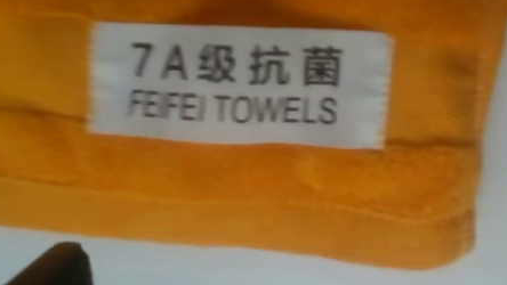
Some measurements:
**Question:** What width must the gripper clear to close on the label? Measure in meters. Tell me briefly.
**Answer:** Somewhere near 0.030 m.

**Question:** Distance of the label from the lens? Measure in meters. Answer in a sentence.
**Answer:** The depth is 0.176 m.

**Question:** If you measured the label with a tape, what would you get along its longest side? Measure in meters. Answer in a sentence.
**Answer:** I'd say 0.080 m.

